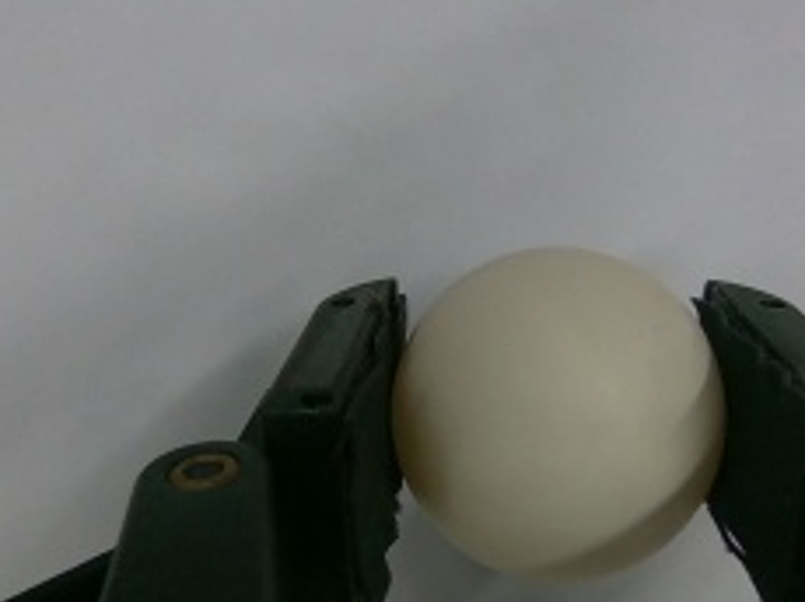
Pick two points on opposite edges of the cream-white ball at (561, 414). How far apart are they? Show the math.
Actual span: about 3.7 cm
Opposite edges: (393, 414), (722, 414)
Apparent span = 722 - 393 = 329 px
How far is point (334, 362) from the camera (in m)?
0.08
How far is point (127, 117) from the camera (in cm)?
14.8
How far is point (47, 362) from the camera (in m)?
0.14
